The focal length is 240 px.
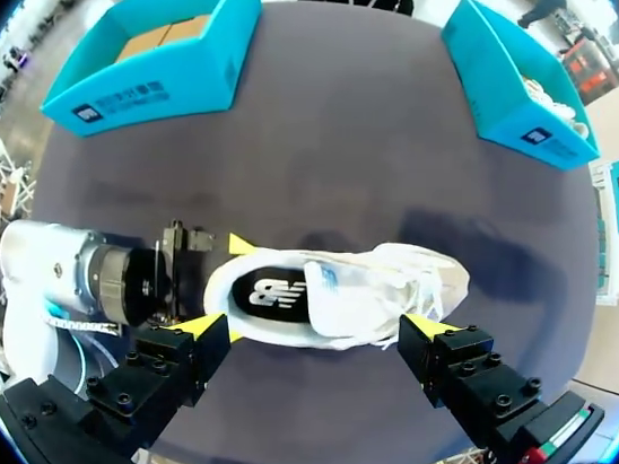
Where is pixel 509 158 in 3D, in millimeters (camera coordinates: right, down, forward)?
(376, -138, 313)

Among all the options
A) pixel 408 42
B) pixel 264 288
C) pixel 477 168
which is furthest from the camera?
pixel 408 42

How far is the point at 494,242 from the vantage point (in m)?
0.30

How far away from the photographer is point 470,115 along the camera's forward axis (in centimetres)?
31.7

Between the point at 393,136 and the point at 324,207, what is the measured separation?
0.483 feet

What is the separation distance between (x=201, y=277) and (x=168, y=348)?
23.5 centimetres

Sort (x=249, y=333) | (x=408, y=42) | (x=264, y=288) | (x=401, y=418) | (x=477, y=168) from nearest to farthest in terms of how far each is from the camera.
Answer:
(x=249, y=333)
(x=264, y=288)
(x=401, y=418)
(x=477, y=168)
(x=408, y=42)

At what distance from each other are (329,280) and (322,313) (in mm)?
26

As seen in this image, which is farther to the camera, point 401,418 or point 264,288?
point 401,418

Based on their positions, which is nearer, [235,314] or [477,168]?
[235,314]

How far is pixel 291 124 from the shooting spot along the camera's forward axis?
0.30m

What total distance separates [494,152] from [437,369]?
1.379 ft

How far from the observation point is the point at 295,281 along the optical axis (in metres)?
0.24

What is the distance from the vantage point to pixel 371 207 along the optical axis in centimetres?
29.4

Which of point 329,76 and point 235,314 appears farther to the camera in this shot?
point 329,76

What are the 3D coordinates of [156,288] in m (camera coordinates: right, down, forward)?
(-0.147, 0.054, 0.189)

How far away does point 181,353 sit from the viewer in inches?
2.54

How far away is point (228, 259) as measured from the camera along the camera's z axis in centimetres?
28.2

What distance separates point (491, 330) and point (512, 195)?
23.7 centimetres

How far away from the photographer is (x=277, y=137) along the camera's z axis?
299 mm

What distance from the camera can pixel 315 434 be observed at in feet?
0.85

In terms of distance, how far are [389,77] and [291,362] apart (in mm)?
453

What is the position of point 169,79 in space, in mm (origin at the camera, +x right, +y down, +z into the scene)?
(-175, -189, 213)
